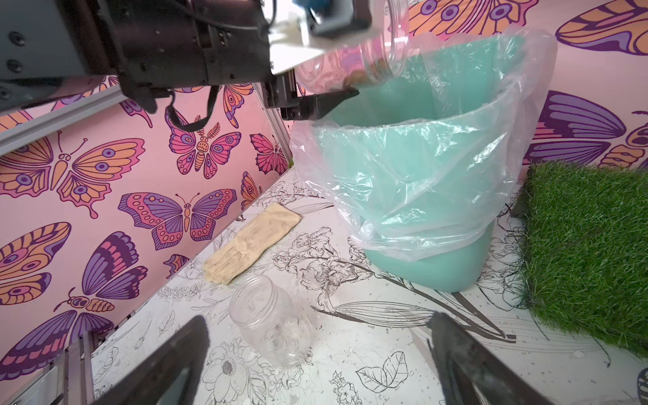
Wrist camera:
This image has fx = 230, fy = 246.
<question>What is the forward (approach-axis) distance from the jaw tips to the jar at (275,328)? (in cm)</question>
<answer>12.4 centimeters</answer>
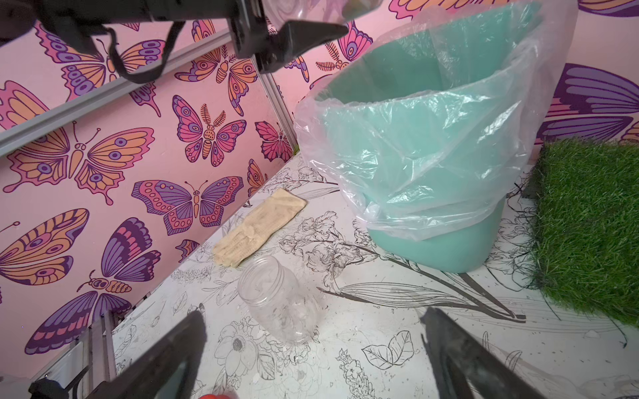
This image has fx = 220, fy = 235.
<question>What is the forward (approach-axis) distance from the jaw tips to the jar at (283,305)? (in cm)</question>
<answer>13.7 centimeters</answer>
